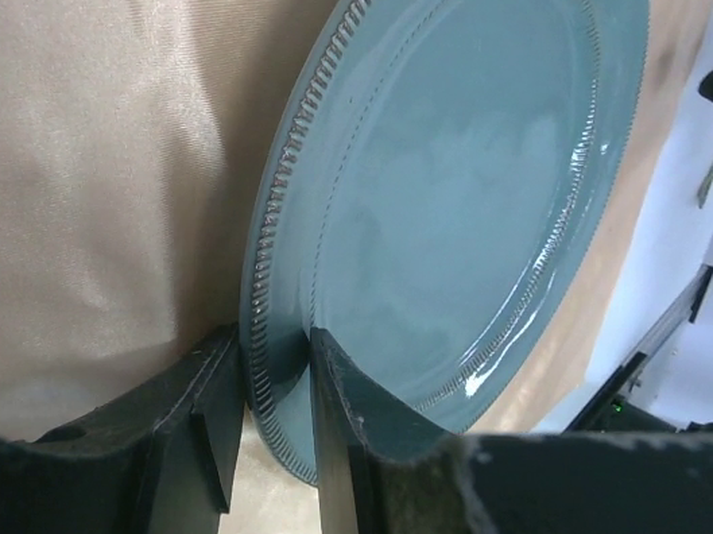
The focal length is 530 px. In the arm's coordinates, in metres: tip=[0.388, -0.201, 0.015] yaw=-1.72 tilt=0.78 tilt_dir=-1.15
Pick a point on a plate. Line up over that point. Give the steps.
Plate: pixel (448, 150)
Where the gripper would land: (271, 333)
Gap right in the image ≈ 0.074 m
Gap up in the image ≈ 0.039 m
Image right, in the arm's axes = (cos(yaw), sin(yaw)) = (cos(-1.72), sin(-1.72)) = (-0.149, -0.989)
Image up, in the arm's axes = (-sin(yaw), cos(yaw)) = (0.989, -0.149)
Move = gap right · image right + gap up · image up = 0.074 · (-0.149, -0.989) + 0.039 · (0.989, -0.149) = (0.028, -0.079) m
New position = tip + move = (0.388, -0.201) + (0.028, -0.079) = (0.416, -0.280) m
Distance to move = √(0.028² + (-0.079)²) = 0.084 m
Lined up already (within 0.02 m)? 0.084 ≥ 0.02, so no
